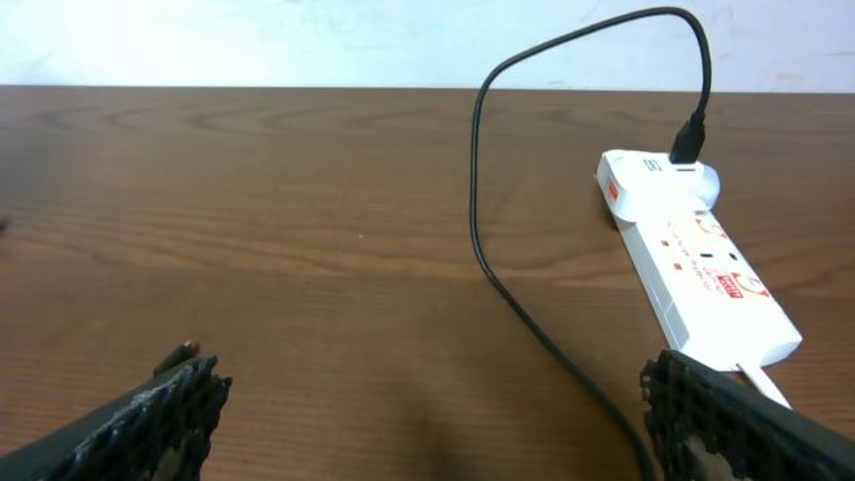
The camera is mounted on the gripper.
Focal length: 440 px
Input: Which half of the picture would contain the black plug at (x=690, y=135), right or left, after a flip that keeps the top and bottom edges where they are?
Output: left
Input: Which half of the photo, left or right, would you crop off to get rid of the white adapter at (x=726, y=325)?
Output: right
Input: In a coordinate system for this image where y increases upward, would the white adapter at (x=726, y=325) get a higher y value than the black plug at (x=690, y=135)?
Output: no
